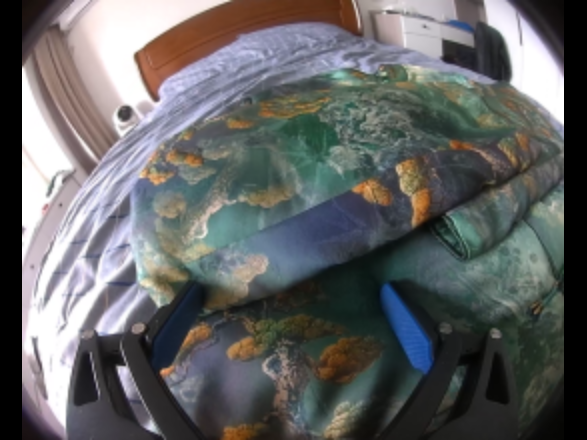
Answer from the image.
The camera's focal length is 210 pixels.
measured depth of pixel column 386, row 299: 3.5 inches
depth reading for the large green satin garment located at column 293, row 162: 4.7 inches
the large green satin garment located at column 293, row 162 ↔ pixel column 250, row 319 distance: 3.5 inches
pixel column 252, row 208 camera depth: 4.3 inches
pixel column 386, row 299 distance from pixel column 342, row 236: 1.5 inches
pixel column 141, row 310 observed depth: 4.7 inches
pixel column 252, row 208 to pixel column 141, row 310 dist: 4.7 inches
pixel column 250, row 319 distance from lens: 3.9 inches
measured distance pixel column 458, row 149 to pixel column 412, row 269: 3.2 inches
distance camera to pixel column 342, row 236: 3.7 inches
